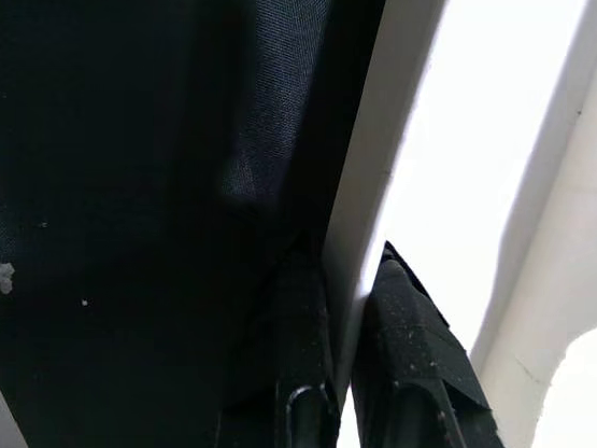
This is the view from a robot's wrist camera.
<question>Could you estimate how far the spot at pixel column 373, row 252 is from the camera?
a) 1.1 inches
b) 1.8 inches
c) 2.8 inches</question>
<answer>c</answer>
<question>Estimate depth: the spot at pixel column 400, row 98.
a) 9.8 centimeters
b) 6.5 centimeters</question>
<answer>b</answer>
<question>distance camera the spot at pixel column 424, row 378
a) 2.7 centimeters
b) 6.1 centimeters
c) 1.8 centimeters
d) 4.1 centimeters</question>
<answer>b</answer>
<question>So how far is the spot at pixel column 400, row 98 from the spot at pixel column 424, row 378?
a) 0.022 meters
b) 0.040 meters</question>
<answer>b</answer>
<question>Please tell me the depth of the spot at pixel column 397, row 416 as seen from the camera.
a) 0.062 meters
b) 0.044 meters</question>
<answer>a</answer>
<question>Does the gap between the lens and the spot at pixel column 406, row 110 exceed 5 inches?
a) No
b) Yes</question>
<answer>a</answer>
